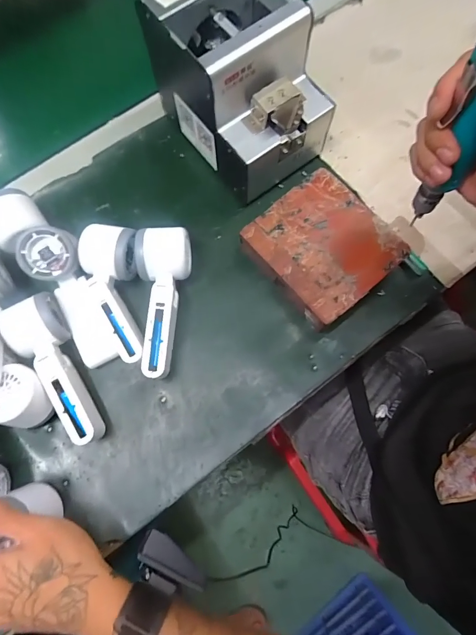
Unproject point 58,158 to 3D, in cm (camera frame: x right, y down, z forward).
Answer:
(-23.4, -20.7, 48.2)

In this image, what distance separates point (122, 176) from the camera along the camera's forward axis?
0.48 metres

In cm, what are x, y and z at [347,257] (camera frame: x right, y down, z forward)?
(11.9, -6.4, 39.9)

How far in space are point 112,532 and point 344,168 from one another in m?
0.49

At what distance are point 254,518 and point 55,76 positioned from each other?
1.16m

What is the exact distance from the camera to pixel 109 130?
0.49 m

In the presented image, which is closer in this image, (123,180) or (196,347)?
(196,347)

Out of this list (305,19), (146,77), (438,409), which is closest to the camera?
(305,19)

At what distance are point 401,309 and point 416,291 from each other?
29 mm

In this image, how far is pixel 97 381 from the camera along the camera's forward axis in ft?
1.35

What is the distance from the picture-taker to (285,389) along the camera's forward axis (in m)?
0.40

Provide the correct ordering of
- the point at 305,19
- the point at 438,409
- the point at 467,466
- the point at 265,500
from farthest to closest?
the point at 265,500
the point at 438,409
the point at 305,19
the point at 467,466

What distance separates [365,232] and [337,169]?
0.11 m

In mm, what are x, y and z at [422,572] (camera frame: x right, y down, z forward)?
(165, 229, 323)

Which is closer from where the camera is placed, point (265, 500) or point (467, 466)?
point (467, 466)

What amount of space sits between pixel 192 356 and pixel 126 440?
4.55 inches

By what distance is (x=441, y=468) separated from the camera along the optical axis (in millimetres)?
311

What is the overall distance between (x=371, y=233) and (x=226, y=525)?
907 mm

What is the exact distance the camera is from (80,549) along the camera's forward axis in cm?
31.0

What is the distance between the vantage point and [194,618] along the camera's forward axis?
0.30 m

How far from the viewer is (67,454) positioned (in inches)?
15.35

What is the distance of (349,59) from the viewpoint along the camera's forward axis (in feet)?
1.73

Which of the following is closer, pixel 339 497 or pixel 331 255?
pixel 331 255
